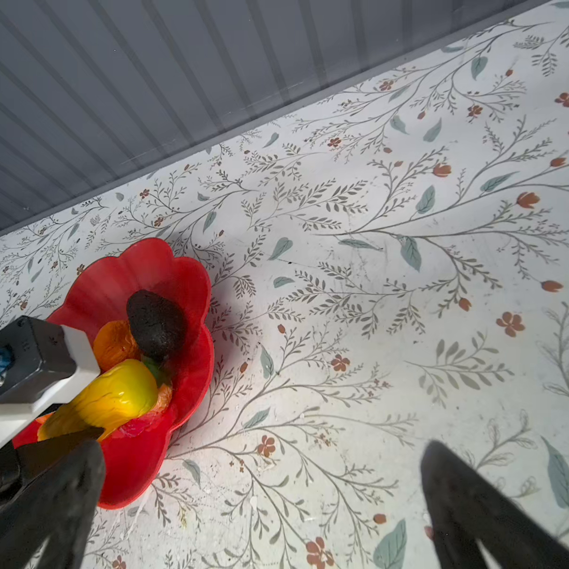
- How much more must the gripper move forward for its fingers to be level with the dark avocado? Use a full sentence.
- Along where the gripper points, the separation between its tips and the dark avocado is 0.209 metres.
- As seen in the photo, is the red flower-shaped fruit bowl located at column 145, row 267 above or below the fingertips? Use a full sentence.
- In the photo, the red flower-shaped fruit bowl located at column 145, row 267 is above the fingertips.
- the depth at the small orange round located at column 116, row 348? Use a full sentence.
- The distance from the camera to the small orange round located at column 116, row 348 comes out to 0.330 metres.
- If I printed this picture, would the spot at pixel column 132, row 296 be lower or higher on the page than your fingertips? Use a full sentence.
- The spot at pixel column 132, row 296 is higher in the picture.
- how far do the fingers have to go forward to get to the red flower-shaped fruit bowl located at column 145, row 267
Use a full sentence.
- Counting only the direction the gripper points, the red flower-shaped fruit bowl is ahead of the jaw tips by 0.281 metres.
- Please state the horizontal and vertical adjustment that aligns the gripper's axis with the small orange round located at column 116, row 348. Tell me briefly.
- You'd move 0.148 metres left and 0.123 metres down.
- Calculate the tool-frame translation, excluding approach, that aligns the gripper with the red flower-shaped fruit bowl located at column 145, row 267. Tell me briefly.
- Go 0.135 metres left and 0.074 metres down.
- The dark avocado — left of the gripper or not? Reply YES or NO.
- YES.
